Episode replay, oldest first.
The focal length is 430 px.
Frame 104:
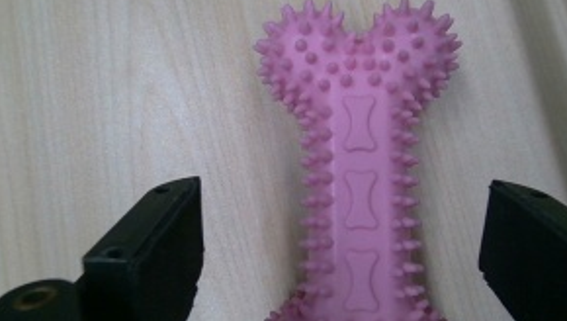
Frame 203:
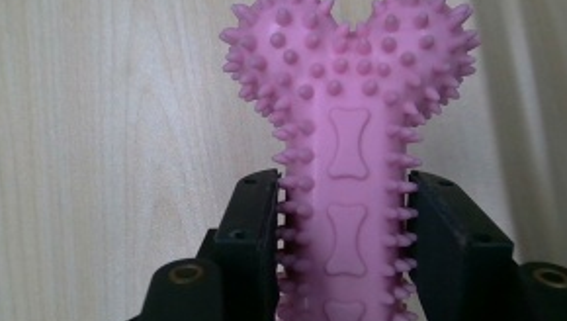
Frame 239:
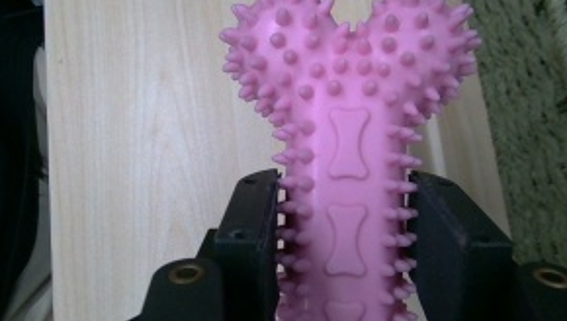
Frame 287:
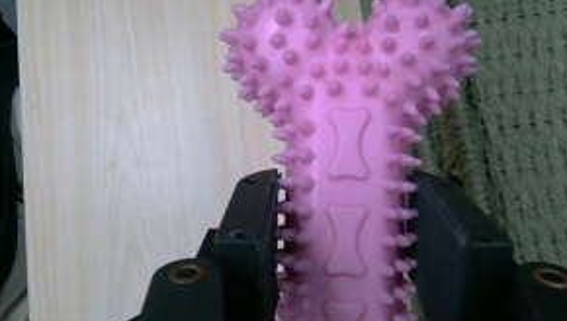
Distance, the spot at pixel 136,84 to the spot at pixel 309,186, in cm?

Around 24.6 cm.

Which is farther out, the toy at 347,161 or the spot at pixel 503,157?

The spot at pixel 503,157.

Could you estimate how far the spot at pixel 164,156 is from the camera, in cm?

28.0 cm.

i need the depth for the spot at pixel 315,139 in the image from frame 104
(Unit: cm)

Roughly 11.8 cm from the viewpoint.

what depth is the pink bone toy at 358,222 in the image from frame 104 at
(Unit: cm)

Maybe 11.0 cm.

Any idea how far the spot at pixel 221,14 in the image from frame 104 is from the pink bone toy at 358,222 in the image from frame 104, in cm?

It's about 9.1 cm.

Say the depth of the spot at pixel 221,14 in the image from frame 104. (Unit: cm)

15.4 cm from the camera.

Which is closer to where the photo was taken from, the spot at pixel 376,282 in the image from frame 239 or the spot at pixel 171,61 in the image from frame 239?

Pretty sure it's the spot at pixel 376,282 in the image from frame 239.

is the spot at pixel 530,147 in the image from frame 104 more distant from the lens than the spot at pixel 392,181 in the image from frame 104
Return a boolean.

true

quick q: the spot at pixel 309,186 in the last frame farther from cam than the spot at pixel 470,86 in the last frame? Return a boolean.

false

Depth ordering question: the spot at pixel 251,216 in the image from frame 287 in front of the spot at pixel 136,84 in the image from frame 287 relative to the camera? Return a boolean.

true

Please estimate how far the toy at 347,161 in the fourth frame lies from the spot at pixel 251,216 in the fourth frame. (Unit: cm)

About 2.0 cm apart.

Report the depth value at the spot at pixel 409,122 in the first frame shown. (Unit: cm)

Its depth is about 12.0 cm.

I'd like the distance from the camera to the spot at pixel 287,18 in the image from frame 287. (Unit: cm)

7.8 cm or so.

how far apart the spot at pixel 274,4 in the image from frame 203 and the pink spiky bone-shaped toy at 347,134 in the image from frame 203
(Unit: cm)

Looks like 2.8 cm.

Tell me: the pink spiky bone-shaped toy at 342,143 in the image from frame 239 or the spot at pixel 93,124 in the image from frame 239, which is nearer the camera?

The pink spiky bone-shaped toy at 342,143 in the image from frame 239 is nearer the lens.

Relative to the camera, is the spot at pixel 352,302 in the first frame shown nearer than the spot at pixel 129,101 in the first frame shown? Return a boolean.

true

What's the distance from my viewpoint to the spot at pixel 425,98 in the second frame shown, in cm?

Close to 7.9 cm.

